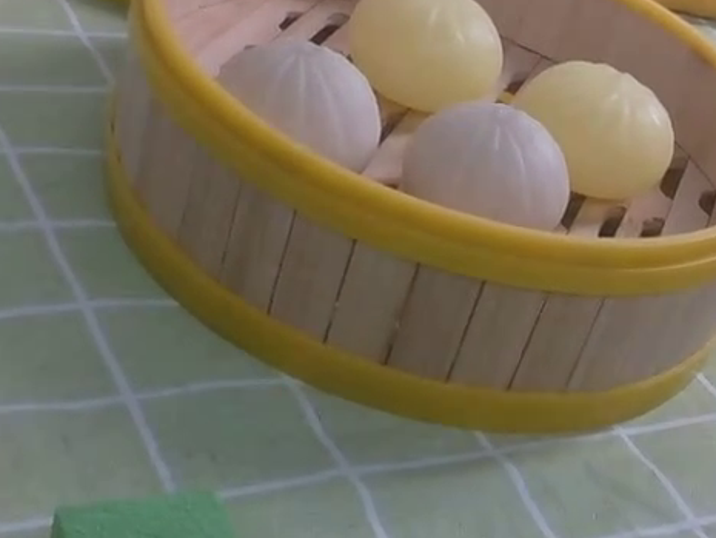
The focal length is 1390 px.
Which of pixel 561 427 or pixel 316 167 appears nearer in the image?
pixel 316 167

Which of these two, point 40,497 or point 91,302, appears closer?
point 40,497

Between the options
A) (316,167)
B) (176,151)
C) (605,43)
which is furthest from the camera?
(605,43)

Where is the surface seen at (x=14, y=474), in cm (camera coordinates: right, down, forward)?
(-8.3, 5.0, 33.8)

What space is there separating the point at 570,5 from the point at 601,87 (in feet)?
0.255

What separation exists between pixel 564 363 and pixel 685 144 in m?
0.148

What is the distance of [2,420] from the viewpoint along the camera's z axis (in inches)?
13.86

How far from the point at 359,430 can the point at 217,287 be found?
58 millimetres

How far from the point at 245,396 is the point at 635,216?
6.15 inches

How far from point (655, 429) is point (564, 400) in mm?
37

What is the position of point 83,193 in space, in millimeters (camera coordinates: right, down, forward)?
(-85, -23, 441)

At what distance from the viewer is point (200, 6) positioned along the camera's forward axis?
18.87 inches

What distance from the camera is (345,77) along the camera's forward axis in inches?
16.45

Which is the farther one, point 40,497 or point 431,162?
point 431,162

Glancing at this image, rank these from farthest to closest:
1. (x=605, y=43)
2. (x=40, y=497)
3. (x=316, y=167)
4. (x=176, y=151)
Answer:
(x=605, y=43) → (x=176, y=151) → (x=316, y=167) → (x=40, y=497)

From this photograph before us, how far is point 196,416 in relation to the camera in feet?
1.219

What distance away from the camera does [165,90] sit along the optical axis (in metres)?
0.395

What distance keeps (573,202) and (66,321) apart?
167mm

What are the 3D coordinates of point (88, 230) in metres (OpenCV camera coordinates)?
(-0.081, -0.011, 0.426)

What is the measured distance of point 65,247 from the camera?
0.416 m

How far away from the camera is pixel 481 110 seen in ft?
1.382

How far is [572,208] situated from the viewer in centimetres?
44.9

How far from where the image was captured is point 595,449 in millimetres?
402
